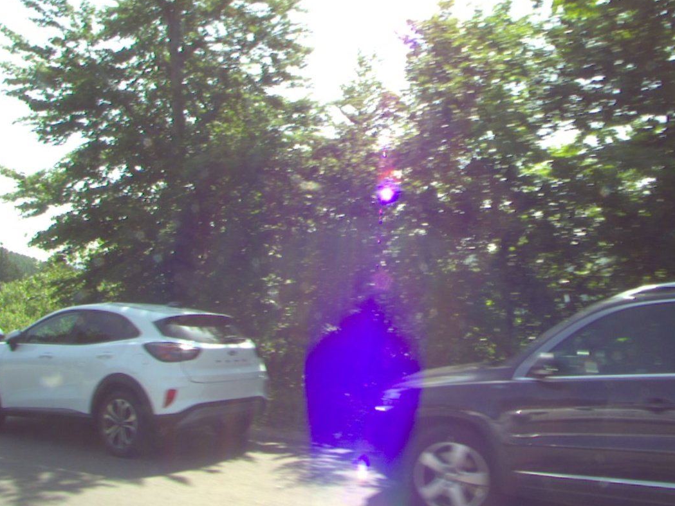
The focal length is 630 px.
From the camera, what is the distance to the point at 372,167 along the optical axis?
1085 cm

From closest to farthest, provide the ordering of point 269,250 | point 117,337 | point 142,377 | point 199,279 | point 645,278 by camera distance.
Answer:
point 142,377 < point 117,337 < point 645,278 < point 199,279 < point 269,250

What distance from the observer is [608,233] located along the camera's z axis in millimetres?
7041

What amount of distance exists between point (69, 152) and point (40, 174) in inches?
37.1

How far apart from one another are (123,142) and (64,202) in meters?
1.63

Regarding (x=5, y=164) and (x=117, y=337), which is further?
(x=5, y=164)

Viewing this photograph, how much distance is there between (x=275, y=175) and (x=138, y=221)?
2.28 metres

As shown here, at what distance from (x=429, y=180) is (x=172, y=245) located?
13.5 feet

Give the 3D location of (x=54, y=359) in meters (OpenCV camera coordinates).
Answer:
(-3.11, 1.14, 7.08)

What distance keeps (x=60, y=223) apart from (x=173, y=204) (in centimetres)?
382

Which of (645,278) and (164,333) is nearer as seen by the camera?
(164,333)

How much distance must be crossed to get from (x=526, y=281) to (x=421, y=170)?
296 cm

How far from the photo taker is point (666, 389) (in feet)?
11.7

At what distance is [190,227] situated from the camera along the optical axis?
38.9 ft

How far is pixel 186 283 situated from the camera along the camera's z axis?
38.5 ft

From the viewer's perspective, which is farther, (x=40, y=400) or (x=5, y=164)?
(x=5, y=164)

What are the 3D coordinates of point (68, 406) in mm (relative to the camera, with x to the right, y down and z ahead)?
(-2883, 1594, 6866)

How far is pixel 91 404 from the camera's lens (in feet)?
21.9

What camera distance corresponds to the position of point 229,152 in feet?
31.4

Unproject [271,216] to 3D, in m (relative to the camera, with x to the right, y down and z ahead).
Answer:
(-1.10, -0.57, 10.60)

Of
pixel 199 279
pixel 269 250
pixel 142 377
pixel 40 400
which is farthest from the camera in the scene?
pixel 269 250

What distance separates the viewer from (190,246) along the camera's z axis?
10.8 meters

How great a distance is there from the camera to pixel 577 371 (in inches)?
160
